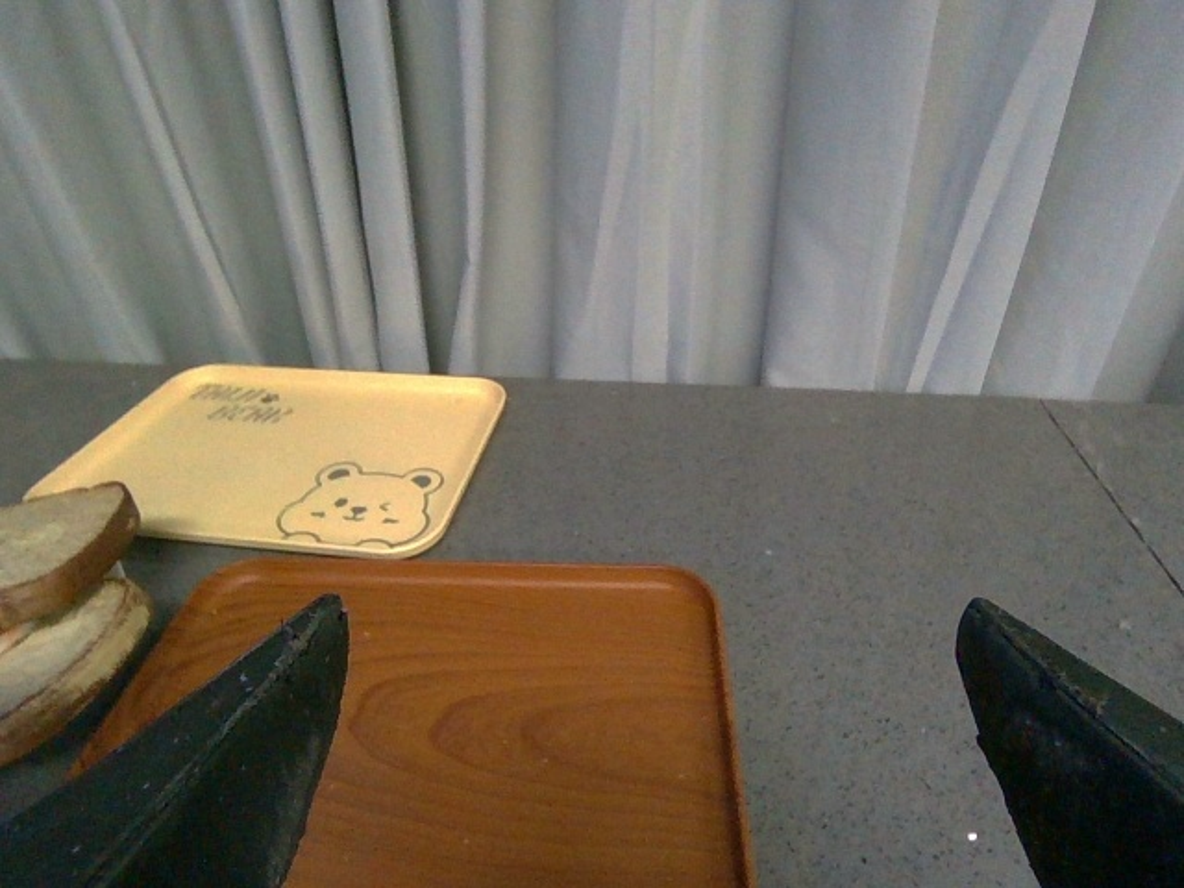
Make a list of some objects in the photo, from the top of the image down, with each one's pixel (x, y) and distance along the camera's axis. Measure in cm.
1. white curtain: [975, 197]; 51.7 cm
2. sandwich: [71, 620]; 35.6 cm
3. brown wooden tray: [500, 726]; 36.4 cm

